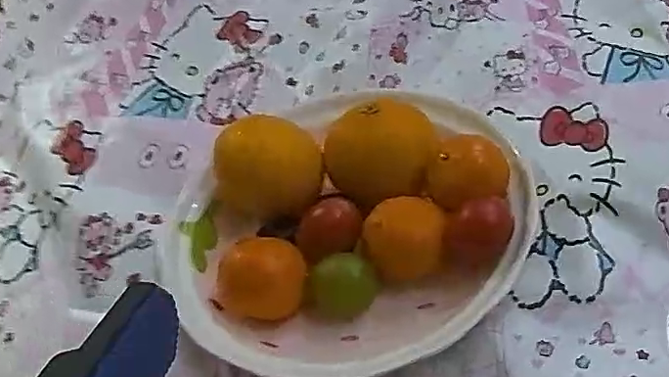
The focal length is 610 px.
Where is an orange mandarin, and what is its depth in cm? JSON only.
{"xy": [262, 278], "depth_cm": 26.6}
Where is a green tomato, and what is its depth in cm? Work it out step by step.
Pixel: (342, 285)
Opposite edges: (309, 286), (379, 286)
Size in pixels = 379 - 309 = 70 px
Real size ≈ 3.3 cm
Distance = focal length × real size / size in pixels = 610 × 3.3 / 70 = 28.8 cm
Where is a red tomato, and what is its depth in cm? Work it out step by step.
Pixel: (331, 226)
Opposite edges: (295, 240), (363, 215)
Size in pixels = √((363 - 295)² + (240 - 215)²) = 72 px
Real size ≈ 3.6 cm
Distance = focal length × real size / size in pixels = 610 × 3.6 / 72 = 30.5 cm
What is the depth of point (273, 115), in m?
0.345
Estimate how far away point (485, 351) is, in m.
0.247
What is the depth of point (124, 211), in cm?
32.9
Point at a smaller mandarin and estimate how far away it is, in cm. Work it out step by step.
Pixel: (469, 172)
Opposite edges: (425, 173), (510, 173)
Size in pixels = 510 - 425 = 85 px
Real size ≈ 4.2 cm
Distance = focal length × real size / size in pixels = 610 × 4.2 / 85 = 30.1 cm
